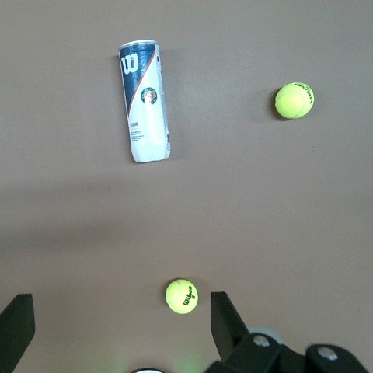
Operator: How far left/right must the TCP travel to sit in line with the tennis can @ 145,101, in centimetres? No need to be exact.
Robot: Right 2 centimetres.
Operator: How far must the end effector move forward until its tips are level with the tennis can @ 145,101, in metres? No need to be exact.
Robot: 0.39 metres.
